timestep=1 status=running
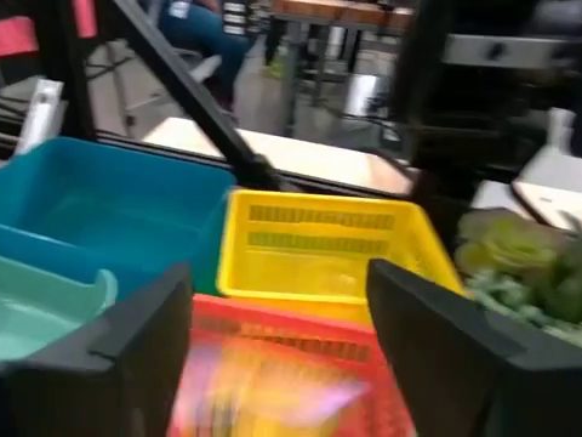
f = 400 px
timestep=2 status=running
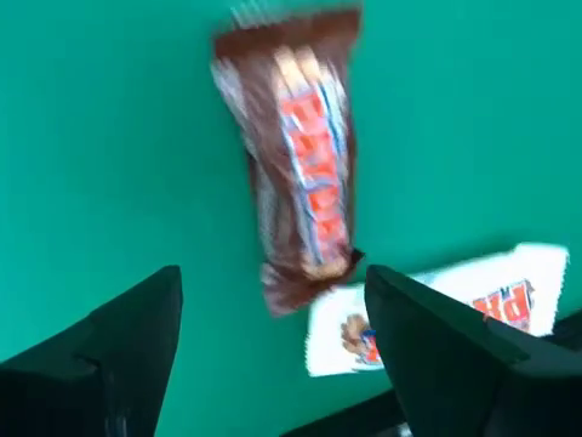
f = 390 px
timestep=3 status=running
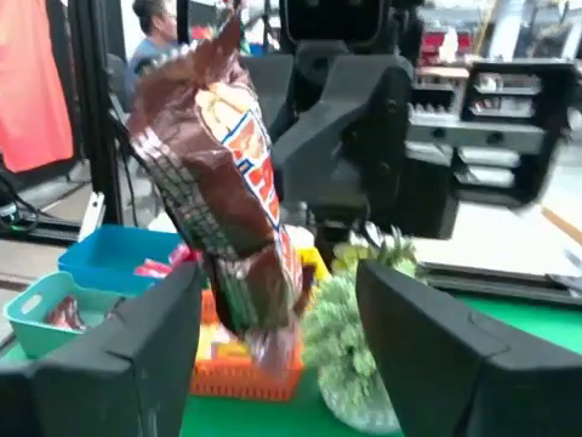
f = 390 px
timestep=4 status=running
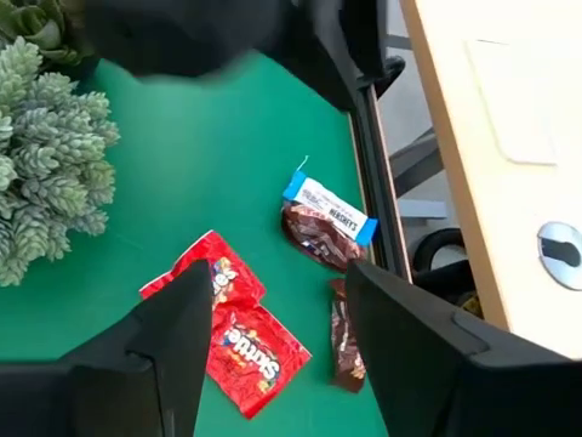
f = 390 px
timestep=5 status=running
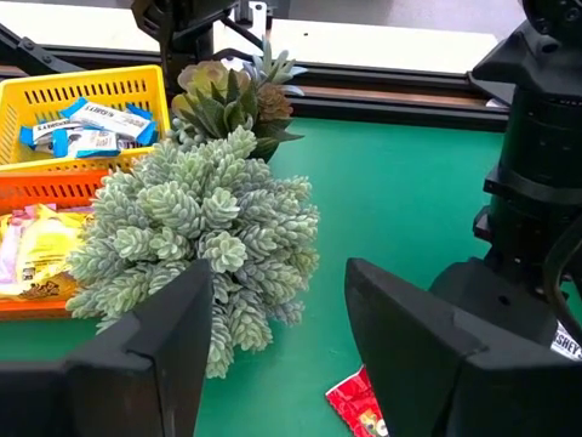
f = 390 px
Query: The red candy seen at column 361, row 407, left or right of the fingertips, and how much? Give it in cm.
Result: right: 7.5 centimetres
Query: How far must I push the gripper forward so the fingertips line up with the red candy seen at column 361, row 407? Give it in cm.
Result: around 11.1 centimetres
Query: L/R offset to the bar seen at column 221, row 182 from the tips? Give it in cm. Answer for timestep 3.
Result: left: 1.4 centimetres
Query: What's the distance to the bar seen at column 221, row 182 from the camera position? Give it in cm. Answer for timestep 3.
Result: around 9.1 centimetres
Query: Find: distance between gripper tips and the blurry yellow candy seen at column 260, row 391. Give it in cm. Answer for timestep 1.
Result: around 13.3 centimetres
